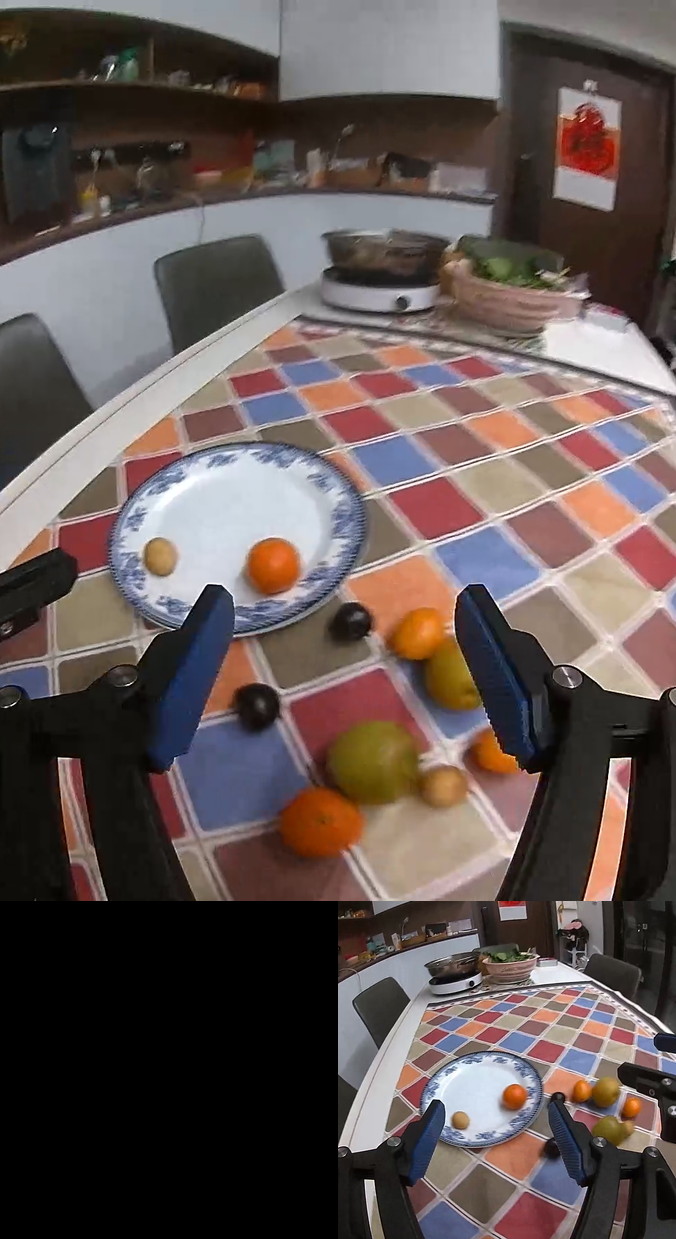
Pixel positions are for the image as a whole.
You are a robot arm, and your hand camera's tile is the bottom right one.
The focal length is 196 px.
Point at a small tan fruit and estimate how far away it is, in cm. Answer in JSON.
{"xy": [460, 1119], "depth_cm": 27.9}
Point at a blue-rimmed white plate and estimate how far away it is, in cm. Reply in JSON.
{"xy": [467, 1072], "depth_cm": 38.9}
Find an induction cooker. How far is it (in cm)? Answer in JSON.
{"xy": [457, 981], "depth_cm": 76.3}
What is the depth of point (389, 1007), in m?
0.851
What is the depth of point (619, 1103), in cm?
28.0
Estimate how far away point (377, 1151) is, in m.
0.066
